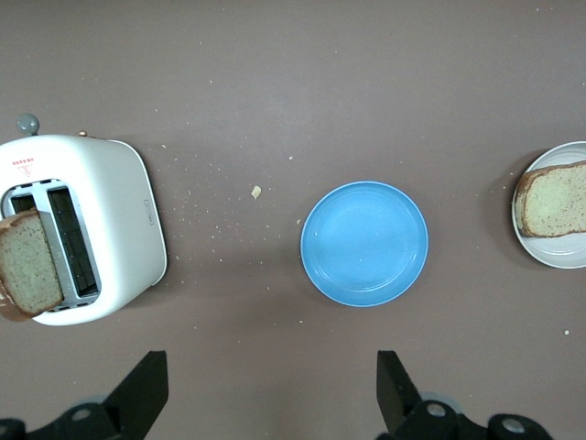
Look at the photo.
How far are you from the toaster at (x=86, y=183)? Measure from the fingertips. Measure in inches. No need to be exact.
13

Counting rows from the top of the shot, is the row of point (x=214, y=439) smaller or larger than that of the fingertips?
larger

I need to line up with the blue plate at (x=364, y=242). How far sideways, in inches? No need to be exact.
5 to the right

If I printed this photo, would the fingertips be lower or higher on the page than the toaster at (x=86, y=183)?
lower

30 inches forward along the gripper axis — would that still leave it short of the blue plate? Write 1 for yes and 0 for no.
0

